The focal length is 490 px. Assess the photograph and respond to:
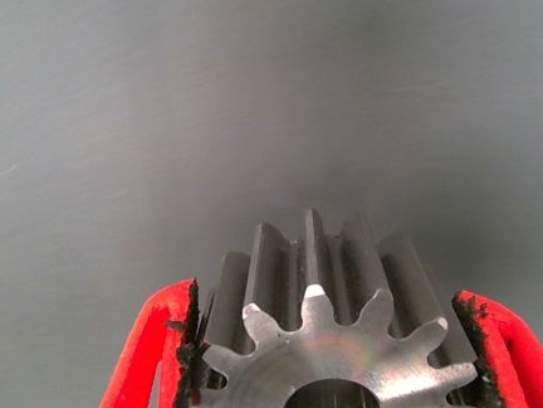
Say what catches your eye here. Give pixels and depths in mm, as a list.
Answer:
- larger gear (331,383): 83 mm

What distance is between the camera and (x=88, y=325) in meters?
0.172

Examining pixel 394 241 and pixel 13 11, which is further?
pixel 13 11

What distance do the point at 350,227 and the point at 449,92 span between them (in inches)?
2.53

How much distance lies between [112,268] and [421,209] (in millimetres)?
100

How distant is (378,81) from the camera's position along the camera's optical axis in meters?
0.132

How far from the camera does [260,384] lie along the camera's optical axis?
78mm

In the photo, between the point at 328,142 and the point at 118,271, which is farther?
the point at 118,271

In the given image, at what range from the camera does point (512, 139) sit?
13.6 cm

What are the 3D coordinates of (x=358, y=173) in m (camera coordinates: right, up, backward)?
(0.025, 0.009, -0.143)

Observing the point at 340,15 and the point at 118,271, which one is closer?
the point at 340,15

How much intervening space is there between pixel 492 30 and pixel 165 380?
11.4cm

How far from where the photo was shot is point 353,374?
0.076 metres

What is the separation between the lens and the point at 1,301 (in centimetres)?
17.1

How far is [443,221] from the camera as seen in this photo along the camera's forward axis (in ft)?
0.483

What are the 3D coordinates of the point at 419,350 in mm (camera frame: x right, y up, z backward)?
(22, -22, -75)

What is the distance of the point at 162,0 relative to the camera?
128mm

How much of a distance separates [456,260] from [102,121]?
0.115 metres
